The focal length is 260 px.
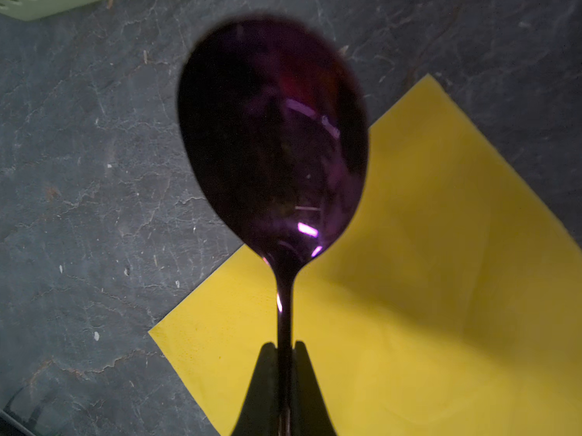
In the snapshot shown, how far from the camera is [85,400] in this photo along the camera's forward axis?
0.231 m

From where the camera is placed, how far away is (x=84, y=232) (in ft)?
0.629

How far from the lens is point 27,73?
0.185 m

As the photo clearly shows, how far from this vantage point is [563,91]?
0.284 feet

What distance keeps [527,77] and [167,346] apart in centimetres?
21.6

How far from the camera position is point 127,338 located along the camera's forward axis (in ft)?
0.634

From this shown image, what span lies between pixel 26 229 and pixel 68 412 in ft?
0.548

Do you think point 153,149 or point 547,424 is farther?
point 153,149

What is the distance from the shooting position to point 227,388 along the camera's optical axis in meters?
0.159

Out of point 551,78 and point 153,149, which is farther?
point 153,149

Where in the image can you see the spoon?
(273, 130)

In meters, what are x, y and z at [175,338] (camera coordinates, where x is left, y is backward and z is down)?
(0.074, -0.166, 0.072)

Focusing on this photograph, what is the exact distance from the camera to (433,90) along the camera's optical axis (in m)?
0.098

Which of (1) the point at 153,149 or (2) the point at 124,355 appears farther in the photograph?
(2) the point at 124,355

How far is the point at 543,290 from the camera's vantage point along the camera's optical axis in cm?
9.7

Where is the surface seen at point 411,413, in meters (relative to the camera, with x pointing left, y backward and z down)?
(-0.055, -0.122, 0.084)

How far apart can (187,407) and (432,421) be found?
153 mm

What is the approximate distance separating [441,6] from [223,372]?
196 mm
